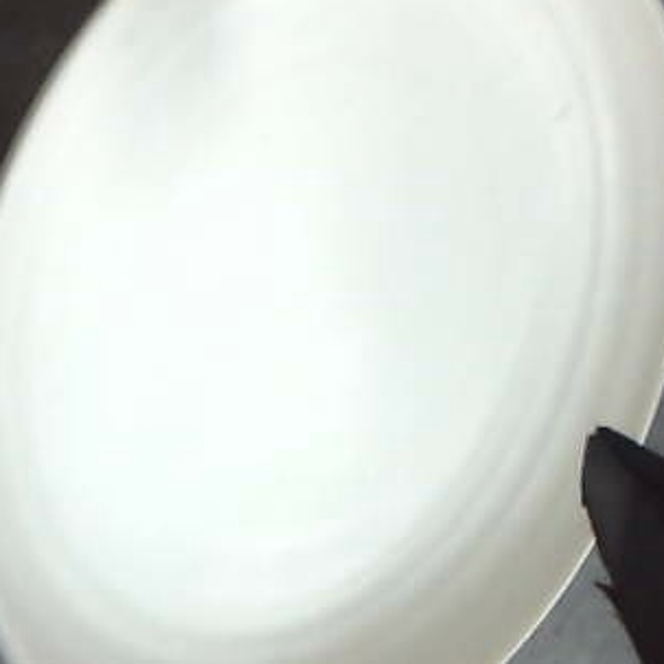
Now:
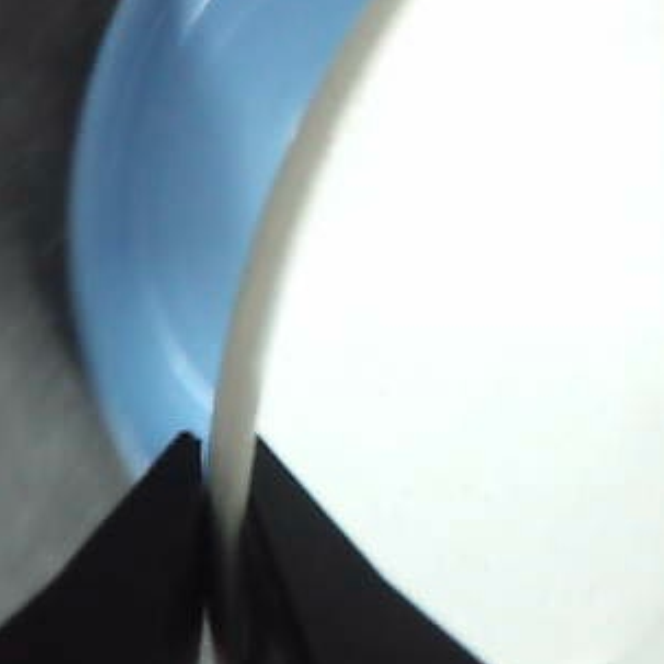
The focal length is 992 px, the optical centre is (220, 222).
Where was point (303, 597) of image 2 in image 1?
on the gripper
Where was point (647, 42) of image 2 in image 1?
out of view
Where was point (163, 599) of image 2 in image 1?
on the gripper
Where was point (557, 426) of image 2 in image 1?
out of view
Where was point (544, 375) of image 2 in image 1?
out of view
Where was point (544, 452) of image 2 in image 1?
out of view
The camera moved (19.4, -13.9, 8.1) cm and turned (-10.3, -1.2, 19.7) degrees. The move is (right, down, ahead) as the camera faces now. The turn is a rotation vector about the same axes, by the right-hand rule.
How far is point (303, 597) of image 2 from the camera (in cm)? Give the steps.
In image 1: it moves with the camera, so can't triangulate
Depth ≈ 8.4 cm
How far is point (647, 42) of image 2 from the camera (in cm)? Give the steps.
In image 1: out of view, so can't triangulate
Depth ≈ 14.9 cm
